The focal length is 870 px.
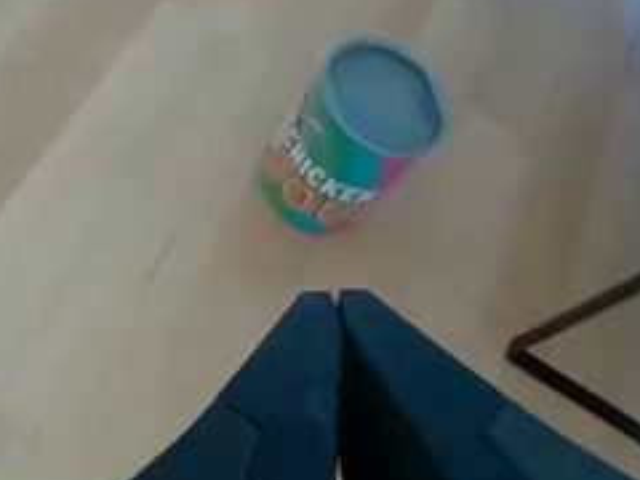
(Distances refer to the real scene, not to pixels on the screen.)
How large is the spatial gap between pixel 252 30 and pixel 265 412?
0.443 metres

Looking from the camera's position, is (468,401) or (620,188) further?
(620,188)

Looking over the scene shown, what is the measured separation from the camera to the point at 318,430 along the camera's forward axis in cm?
7.0

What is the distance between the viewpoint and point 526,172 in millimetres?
536

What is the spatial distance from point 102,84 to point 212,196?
8.2 cm

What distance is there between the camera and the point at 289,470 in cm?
6.3

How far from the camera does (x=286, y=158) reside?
42.4 cm

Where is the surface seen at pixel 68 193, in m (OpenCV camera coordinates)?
(-0.121, -0.022, 0.404)

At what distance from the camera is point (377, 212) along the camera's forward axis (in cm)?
47.6

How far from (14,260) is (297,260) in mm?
140

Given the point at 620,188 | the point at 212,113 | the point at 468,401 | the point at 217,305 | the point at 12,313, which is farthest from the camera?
the point at 620,188

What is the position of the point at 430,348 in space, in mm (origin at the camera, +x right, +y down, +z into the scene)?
(11, 11, 90)

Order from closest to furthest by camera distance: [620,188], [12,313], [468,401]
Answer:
1. [468,401]
2. [12,313]
3. [620,188]

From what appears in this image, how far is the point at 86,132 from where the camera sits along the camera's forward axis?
16.59 inches

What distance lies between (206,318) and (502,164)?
0.722 ft

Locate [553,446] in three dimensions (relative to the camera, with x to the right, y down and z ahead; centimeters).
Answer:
(1.8, 1.6, 6.9)

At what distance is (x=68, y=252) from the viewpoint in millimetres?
393

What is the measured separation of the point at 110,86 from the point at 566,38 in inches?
13.05

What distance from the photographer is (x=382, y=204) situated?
480mm

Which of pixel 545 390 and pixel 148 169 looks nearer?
pixel 148 169

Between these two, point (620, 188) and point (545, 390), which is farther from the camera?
point (620, 188)

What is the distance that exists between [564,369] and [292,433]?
44.0 centimetres

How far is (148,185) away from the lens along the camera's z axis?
424 millimetres
